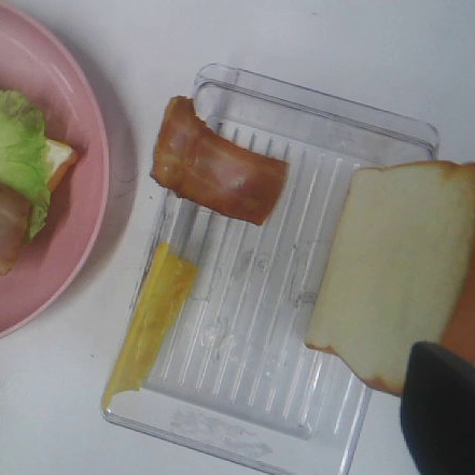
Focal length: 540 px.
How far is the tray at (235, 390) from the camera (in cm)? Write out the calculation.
Real size ≈ 22.6 cm
Edges: (220, 457), (323, 93)
Size in the image = √((323 − 220)² + (457 − 93)²) = 378 px
Distance = focal length × real size / size in the image = 540 × 22.6 / 378 = 32.3 cm
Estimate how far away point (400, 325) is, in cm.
21.9
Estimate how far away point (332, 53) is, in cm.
32.4
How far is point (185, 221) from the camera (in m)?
0.324
